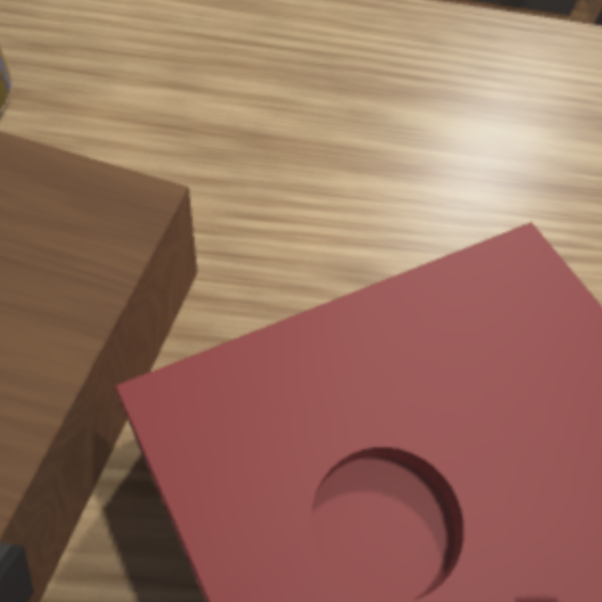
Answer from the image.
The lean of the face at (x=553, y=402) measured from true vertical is 90 deg.
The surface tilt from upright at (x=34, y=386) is 90 deg.
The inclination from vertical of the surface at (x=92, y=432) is 0 deg.
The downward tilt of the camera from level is 56 deg.
